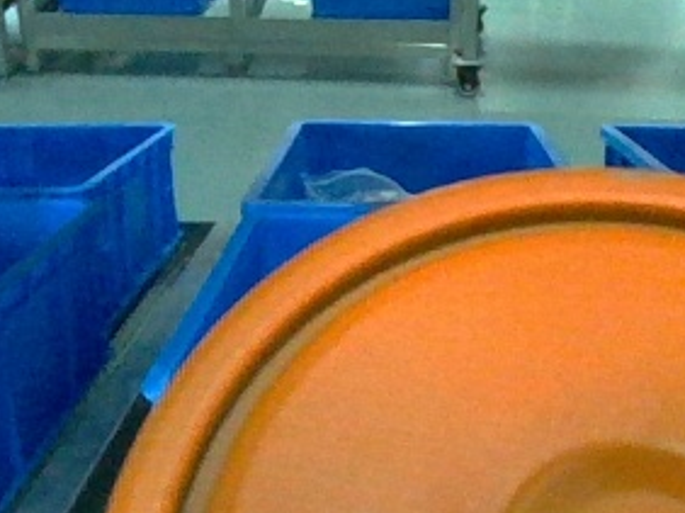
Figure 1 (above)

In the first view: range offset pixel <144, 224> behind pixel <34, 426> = 43.9 cm
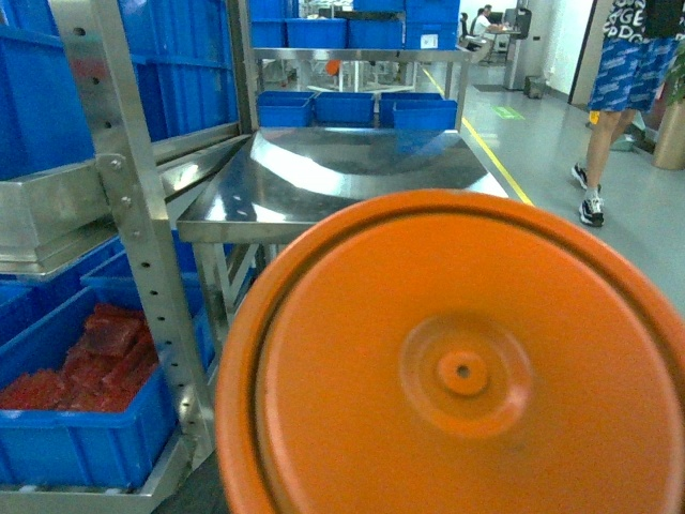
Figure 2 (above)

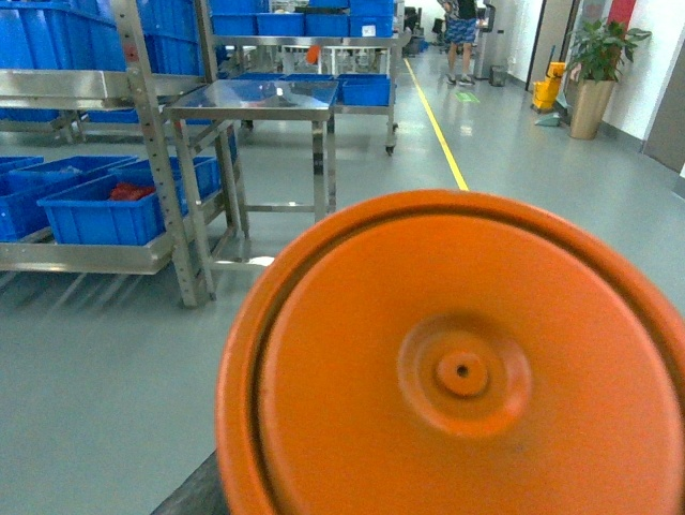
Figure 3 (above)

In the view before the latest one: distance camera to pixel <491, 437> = 11.7 cm
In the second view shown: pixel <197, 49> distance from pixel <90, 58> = 53.8 cm
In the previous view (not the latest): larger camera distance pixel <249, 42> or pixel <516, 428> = pixel <249, 42>
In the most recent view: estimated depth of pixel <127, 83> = 128.2 cm
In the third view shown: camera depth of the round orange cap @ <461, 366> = 8.5 cm
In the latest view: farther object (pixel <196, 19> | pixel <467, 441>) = pixel <196, 19>
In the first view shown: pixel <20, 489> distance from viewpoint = 74.5 cm
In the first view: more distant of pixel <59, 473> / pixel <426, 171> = pixel <426, 171>
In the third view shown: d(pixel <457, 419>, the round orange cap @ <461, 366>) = 1.0 cm
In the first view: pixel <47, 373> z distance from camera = 81.9 cm
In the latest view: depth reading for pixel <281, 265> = 8.9 cm
